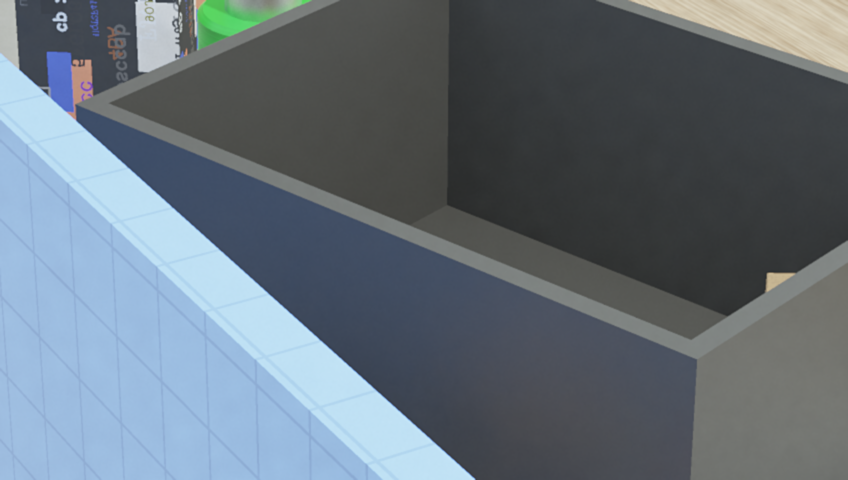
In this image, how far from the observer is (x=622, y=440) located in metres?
1.350

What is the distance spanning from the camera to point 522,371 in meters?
1.378

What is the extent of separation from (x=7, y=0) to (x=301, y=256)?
68.9 centimetres

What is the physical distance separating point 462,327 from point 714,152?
0.295m

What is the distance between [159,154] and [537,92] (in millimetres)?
295

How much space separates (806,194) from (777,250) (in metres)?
0.044

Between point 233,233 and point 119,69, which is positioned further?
point 119,69

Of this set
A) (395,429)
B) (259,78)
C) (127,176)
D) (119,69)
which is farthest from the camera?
(119,69)

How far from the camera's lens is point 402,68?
1.717 m

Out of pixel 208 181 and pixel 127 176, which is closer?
pixel 127 176

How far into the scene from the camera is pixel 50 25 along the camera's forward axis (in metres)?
1.771

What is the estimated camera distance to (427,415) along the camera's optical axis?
143.4cm

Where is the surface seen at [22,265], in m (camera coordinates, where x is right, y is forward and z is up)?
(-0.128, 0.937, -0.008)

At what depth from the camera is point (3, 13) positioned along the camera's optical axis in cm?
205.6

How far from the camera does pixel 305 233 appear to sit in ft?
4.743

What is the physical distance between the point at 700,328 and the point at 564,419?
30.7cm

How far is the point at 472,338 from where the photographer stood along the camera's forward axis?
139.3 cm

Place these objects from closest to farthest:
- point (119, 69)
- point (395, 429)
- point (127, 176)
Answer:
point (395, 429)
point (127, 176)
point (119, 69)

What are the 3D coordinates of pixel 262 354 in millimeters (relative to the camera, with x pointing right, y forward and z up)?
(-44, 794, -31)

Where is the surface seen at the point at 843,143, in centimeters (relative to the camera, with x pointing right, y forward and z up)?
(22.5, 157.4, 5.2)

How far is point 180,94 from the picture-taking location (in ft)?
5.161

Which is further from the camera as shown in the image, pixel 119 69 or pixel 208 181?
pixel 119 69

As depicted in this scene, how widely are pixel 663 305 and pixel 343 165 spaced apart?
202 millimetres
